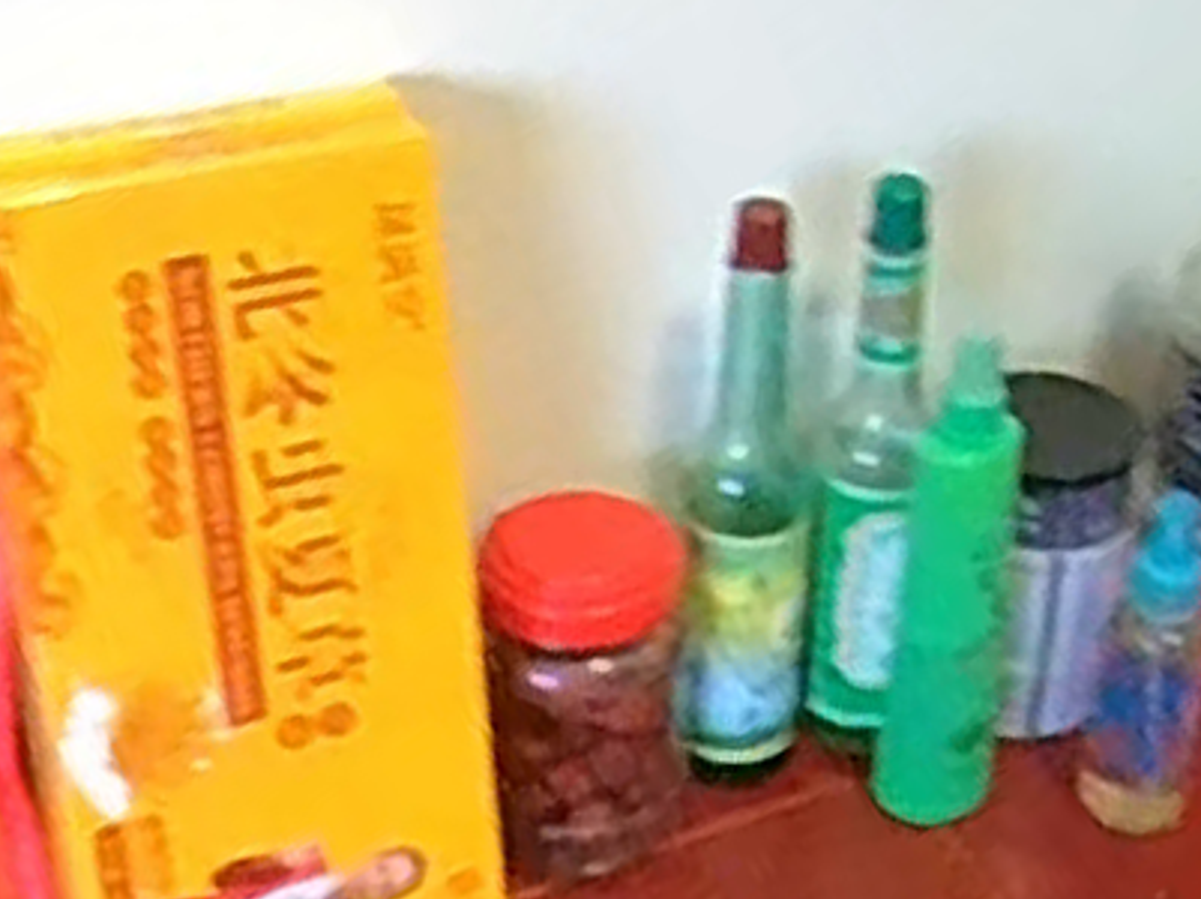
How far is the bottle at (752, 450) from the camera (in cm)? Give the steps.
Endpoints: (759, 193), (737, 773)
Actual size ≈ 21.1 cm
Size in pixels = √((759 − 737)² + (773 − 193)²) = 580 px
Focal length ≈ 2050 px
Depth = focal length × actual size / size in pixels = 2050 × 21.1 / 580 = 74.6 cm
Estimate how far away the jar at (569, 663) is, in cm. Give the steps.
Endpoints: (581, 489), (581, 881)
Actual size ≈ 14.0 cm
Size in pixels = 881 − 489 = 392 px
Depth = focal length × actual size / size in pixels = 2050 × 14.0 / 392 = 73.2 cm
